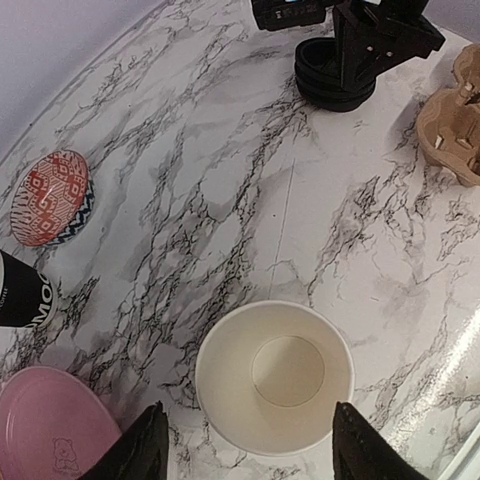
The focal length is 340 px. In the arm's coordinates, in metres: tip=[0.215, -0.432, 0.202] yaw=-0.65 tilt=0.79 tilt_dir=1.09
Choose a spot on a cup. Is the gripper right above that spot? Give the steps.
Cup: pixel (274, 377)
Going straight down, the gripper lands at: (288, 383)
Offset right in the picture ≈ -0.011 m
Offset up in the picture ≈ 0.005 m
Picture right, in the arm's axes = (cos(yaw), sin(yaw)) = (cos(-0.65), sin(-0.65)) = (0.796, -0.605)
Picture up, in the arm's axes = (-sin(yaw), cos(yaw)) = (0.605, 0.796)
Move = offset right × picture right + offset up × picture up = -0.011 × (0.796, -0.605) + 0.005 × (0.605, 0.796) = (-0.006, 0.011) m
New position = tip + move = (0.215, -0.432) + (-0.006, 0.011) = (0.209, -0.421) m
Distance to move = √((-0.006)² + 0.011²) = 0.013 m
Lined up (within 0.02 m)? 0.013 < 0.02, so yes
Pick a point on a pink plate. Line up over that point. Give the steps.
Pink plate: pixel (55, 432)
Going straight down, the gripper lands at: (288, 383)
Offset right in the picture ≈ -0.246 m
Offset up in the picture ≈ -0.070 m
Picture right, in the arm's axes = (cos(yaw), sin(yaw)) = (cos(-0.65), sin(-0.65)) = (0.796, -0.605)
Picture up, in the arm's axes = (-sin(yaw), cos(yaw)) = (0.605, 0.796)
Move = offset right × picture right + offset up × picture up = -0.246 × (0.796, -0.605) + (-0.070) × (0.605, 0.796) = (-0.238, 0.093) m
New position = tip + move = (0.215, -0.432) + (-0.238, 0.093) = (-0.023, -0.339) m
Distance to move = √((-0.238)² + 0.093²) = 0.256 m
Lined up before moving (within 0.02 m)? 0.256 ≥ 0.02, so no
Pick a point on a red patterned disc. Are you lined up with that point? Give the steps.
Red patterned disc: pixel (50, 197)
Going straight down, the gripper lands at: (288, 383)
Offset right in the picture ≈ -0.276 m
Offset up in the picture ≈ 0.203 m
Picture right, in the arm's axes = (cos(yaw), sin(yaw)) = (cos(-0.65), sin(-0.65)) = (0.796, -0.605)
Picture up, in the arm's axes = (-sin(yaw), cos(yaw)) = (0.605, 0.796)
Move = offset right × picture right + offset up × picture up = -0.276 × (0.796, -0.605) + 0.203 × (0.605, 0.796) = (-0.097, 0.329) m
New position = tip + move = (0.215, -0.432) + (-0.097, 0.329) = (0.118, -0.103) m
Distance to move = √((-0.097)² + 0.329²) = 0.343 m
Lined up (within 0.02 m)? 0.343 ≥ 0.02, so no
